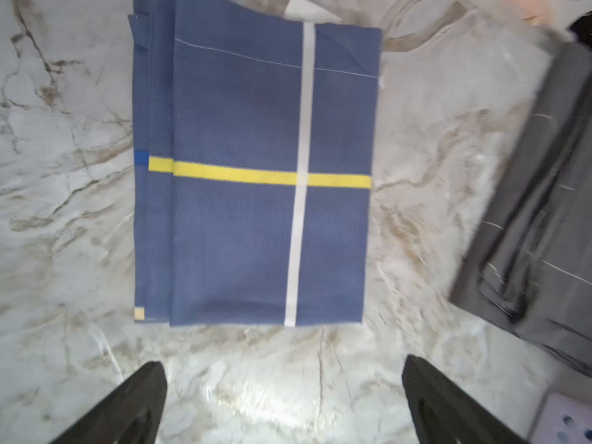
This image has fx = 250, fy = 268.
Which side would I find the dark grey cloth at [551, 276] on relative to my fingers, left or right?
right

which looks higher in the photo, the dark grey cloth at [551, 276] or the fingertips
the dark grey cloth at [551, 276]

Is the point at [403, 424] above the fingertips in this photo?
no

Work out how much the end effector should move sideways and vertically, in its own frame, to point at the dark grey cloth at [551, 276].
right 24.4cm, then down 5.3cm

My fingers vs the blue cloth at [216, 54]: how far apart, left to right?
left 4.9cm

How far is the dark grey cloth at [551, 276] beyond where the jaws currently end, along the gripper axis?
12.1cm

